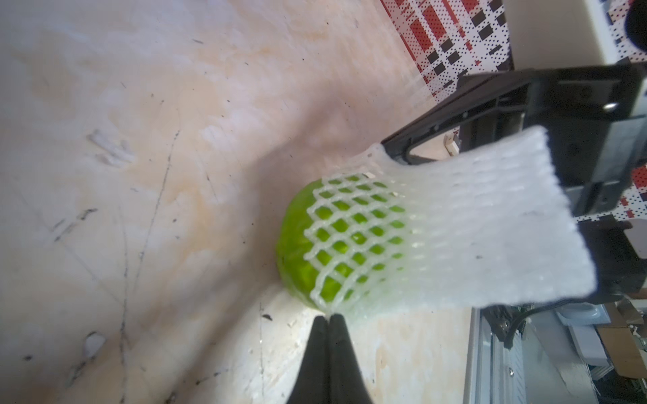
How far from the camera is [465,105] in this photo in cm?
12.7

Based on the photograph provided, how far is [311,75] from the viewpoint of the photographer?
231 mm

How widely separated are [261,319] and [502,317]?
352 millimetres

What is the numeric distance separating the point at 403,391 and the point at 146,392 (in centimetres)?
16.8

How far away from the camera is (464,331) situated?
0.265 metres

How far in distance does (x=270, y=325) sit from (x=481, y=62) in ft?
2.118

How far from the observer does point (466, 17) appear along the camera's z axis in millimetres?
491

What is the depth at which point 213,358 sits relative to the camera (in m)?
0.106

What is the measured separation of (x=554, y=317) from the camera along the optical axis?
0.560 metres

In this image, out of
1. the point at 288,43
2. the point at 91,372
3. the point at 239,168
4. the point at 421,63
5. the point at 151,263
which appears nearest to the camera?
the point at 91,372

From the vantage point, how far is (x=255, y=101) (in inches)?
6.73

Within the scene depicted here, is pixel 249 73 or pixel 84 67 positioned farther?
pixel 249 73

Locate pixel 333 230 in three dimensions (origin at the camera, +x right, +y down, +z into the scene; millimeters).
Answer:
(3, 12, 99)

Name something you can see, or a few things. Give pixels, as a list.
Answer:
- custard apple [297, 241]
- foam net [490, 227]

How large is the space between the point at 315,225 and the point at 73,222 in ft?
0.318

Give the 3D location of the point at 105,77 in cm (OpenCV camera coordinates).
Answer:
(-11.1, -5.7, 11.3)

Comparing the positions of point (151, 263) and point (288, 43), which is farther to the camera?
point (288, 43)

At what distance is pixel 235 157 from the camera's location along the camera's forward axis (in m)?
0.145
